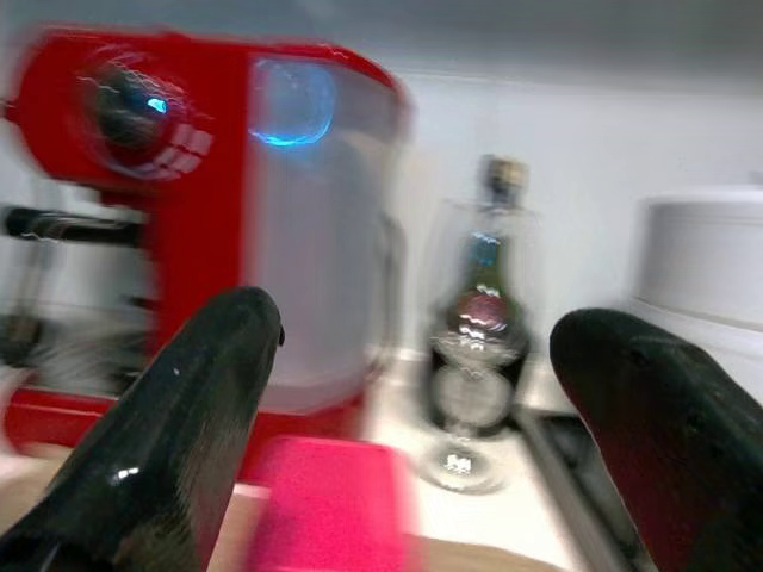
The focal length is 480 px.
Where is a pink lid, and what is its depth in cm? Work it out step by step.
Location: (337, 513)
Edge pixels: (267, 504), (409, 504)
Size in the image = 409 - 267 = 142 px
True size ~ 5.5 cm
Distance from the camera = focal length * true size / size in the image = 480 * 5.5 / 142 = 18.6 cm
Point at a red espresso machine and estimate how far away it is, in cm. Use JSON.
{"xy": [253, 149], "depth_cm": 27.7}
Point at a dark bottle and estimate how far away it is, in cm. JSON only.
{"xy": [485, 306], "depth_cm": 37.2}
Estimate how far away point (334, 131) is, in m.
0.287
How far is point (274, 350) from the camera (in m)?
0.101
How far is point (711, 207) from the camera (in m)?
0.281
